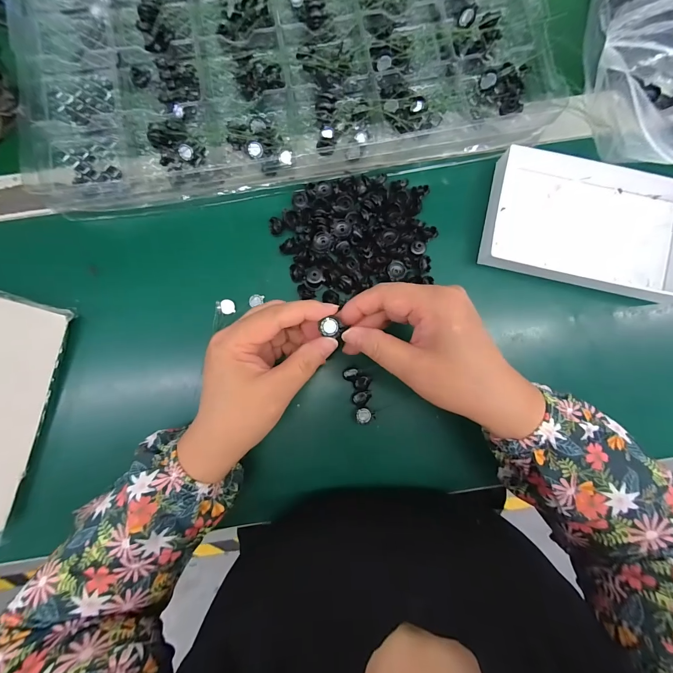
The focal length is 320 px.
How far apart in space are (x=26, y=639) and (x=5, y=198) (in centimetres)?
35.2

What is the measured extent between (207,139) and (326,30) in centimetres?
14.7

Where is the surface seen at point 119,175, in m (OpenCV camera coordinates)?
(-0.189, -0.140, 0.274)

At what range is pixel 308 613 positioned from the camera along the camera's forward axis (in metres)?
0.250

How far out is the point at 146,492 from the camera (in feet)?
0.662

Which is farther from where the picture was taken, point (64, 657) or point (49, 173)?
point (49, 173)

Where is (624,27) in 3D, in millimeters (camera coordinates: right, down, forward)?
(184, -197, 201)

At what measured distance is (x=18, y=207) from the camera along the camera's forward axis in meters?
0.294

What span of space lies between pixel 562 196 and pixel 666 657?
1.103ft

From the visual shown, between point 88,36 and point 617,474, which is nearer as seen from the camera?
point 617,474

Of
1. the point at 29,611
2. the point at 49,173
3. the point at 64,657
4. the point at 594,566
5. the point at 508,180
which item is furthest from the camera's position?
the point at 508,180

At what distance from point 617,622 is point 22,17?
64.2 cm

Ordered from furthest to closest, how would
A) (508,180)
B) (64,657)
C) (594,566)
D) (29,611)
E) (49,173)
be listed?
1. (508,180)
2. (49,173)
3. (594,566)
4. (29,611)
5. (64,657)

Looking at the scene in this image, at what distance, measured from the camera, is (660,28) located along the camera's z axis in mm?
194

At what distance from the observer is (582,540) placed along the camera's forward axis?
229 mm

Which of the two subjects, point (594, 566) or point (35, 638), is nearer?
point (35, 638)

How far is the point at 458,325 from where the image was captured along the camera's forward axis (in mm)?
178

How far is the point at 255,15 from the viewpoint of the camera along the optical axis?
283 millimetres

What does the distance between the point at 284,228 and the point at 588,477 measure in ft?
0.987

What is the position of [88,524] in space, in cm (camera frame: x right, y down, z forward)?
(-16.9, 12.8, 21.5)

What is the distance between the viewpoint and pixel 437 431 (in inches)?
11.38

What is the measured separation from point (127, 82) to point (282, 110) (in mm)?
141

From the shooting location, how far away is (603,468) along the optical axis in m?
0.203
